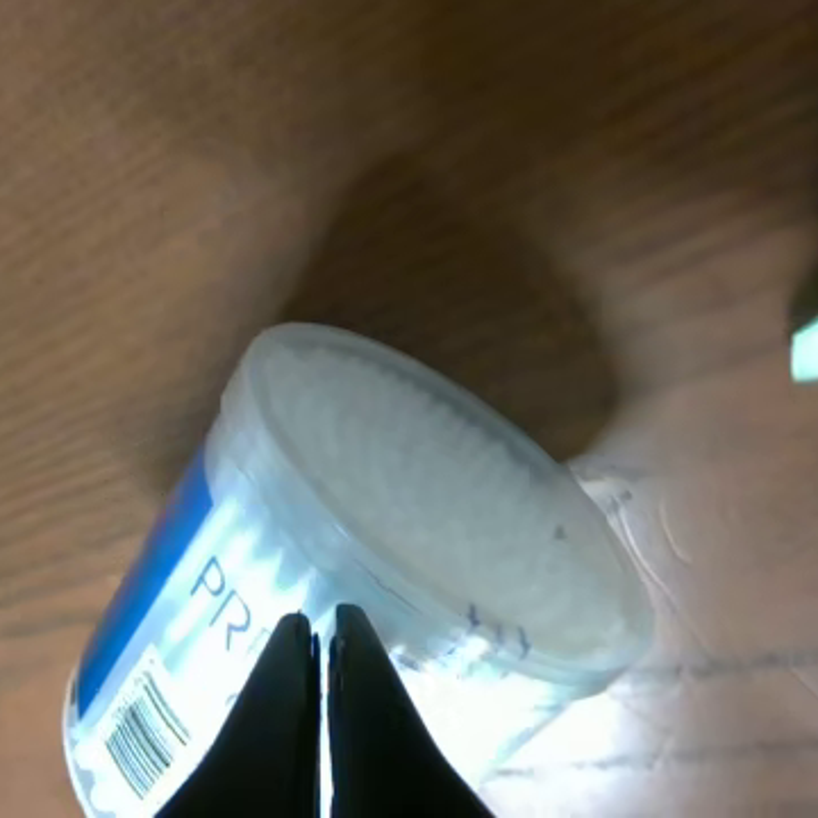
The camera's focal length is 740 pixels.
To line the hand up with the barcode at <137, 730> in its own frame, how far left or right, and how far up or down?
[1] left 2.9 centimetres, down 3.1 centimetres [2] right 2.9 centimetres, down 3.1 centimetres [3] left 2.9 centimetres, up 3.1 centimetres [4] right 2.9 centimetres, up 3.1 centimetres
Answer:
[1]
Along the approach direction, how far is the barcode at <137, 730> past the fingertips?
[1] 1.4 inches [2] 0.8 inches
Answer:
[2]
